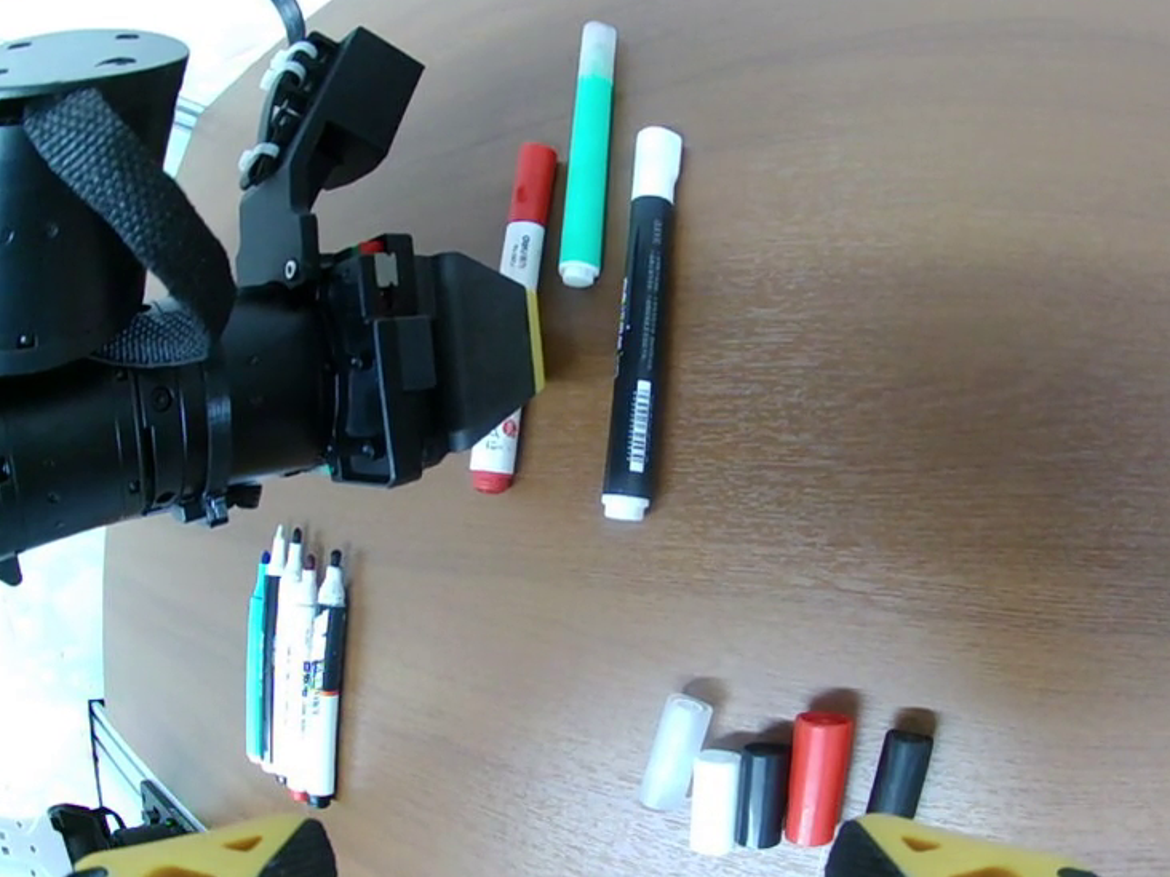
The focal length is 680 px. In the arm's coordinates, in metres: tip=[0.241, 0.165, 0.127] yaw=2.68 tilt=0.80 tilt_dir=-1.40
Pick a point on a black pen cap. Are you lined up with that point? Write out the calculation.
Black pen cap: pixel (766, 759)
Where the gripper would land if lowered vertically: (802, 727)
Error right in the image ≈ -0.010 m
Error up in the image ≈ -0.011 m
Image right, in the arm's axes = (cos(yaw), sin(yaw)) = (cos(2.68), sin(2.68)) = (-0.895, 0.445)
Image up, in the arm's axes = (-sin(yaw), cos(yaw)) = (-0.445, -0.895)
Move = error right × image right + error up × image up = -0.010 × (-0.895, 0.445) + (-0.011) × (-0.445, -0.895) = (0.014, 0.005) m
Target = tip + move = (0.241, 0.165) + (0.014, 0.005) = (0.255, 0.170) m
Length of the move = √(0.014² + 0.005²) = 0.015 m
Lined up (within 0.02 m)? 0.015 < 0.02, so yes
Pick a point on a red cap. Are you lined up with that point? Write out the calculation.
Red cap: pixel (820, 737)
Where the gripper would land if lowered vertically: (802, 727)
Error right in the image ≈ 0.006 m
Error up in the image ≈ -0.003 m
Image right, in the arm's axes = (cos(yaw), sin(yaw)) = (cos(2.68), sin(2.68)) = (-0.895, 0.445)
Image up, in the arm's axes = (-sin(yaw), cos(yaw)) = (-0.445, -0.895)
Move = error right × image right + error up × image up = 0.006 × (-0.895, 0.445) + (-0.003) × (-0.445, -0.895) = (-0.004, 0.005) m
Target = tip + move = (0.241, 0.165) + (-0.004, 0.005) = (0.237, 0.170) m
Length of the move = √((-0.004)² + 0.005²) = 0.006 m
Lined up (within 0.02 m)? 0.006 < 0.02, so yes
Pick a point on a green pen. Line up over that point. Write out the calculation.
Green pen: pixel (593, 95)
Where the gripper would land if lowered vertically: (802, 727)
Error right in the image ≈ -0.062 m
Error up in the image ≈ 0.238 m
Image right, in the arm's axes = (cos(yaw), sin(yaw)) = (cos(2.68), sin(2.68)) = (-0.895, 0.445)
Image up, in the arm's axes = (-sin(yaw), cos(yaw)) = (-0.445, -0.895)
Move = error right × image right + error up × image up = -0.062 × (-0.895, 0.445) + 0.238 × (-0.445, -0.895) = (-0.050, -0.241) m
Target = tip + move = (0.241, 0.165) + (-0.050, -0.241) = (0.191, -0.076) m
Length of the move = √((-0.050)² + (-0.241)²) = 0.246 m
Lined up to begin with (within 0.02 m)? 0.246 ≥ 0.02, so no
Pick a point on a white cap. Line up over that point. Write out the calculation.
White cap: pixel (656, 170)
Where the gripper would land if lowered vertically: (802, 727)
Error right in the image ≈ -0.037 m
Error up in the image ≈ 0.187 m
Image right, in the arm's axes = (cos(yaw), sin(yaw)) = (cos(2.68), sin(2.68)) = (-0.895, 0.445)
Image up, in the arm's axes = (-sin(yaw), cos(yaw)) = (-0.445, -0.895)
Move = error right × image right + error up × image up = -0.037 × (-0.895, 0.445) + 0.187 × (-0.445, -0.895) = (-0.050, -0.184) m
Target = tip + move = (0.241, 0.165) + (-0.050, -0.184) = (0.191, -0.019) m
Length of the move = √((-0.050)² + (-0.184)²) = 0.191 m
Lined up to begin with (within 0.02 m)? 0.191 ≥ 0.02, so no
